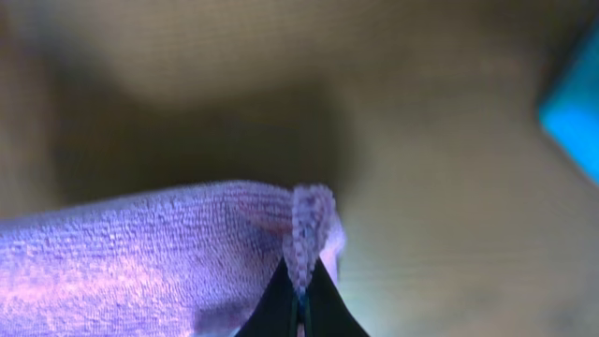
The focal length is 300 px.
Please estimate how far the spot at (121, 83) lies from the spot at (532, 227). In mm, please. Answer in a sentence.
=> From the spot at (121, 83) to the spot at (532, 227) it is 396 mm.
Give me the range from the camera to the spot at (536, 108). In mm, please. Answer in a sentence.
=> From where the picture was taken, the spot at (536, 108) is about 253 mm away.
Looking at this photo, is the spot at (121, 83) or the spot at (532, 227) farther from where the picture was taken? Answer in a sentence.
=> Looking at the spot at (121, 83) and the spot at (532, 227), the one further back is the spot at (121, 83).
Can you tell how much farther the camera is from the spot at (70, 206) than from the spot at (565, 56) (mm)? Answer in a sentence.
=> The spot at (70, 206) sits deeper in the scene than the spot at (565, 56), by 49 mm.
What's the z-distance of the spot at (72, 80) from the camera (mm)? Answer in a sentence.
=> Looking through the camera, the spot at (72, 80) is about 304 mm away.
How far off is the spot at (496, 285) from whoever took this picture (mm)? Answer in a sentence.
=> Along the camera's viewing axis, the spot at (496, 285) is 253 mm out.
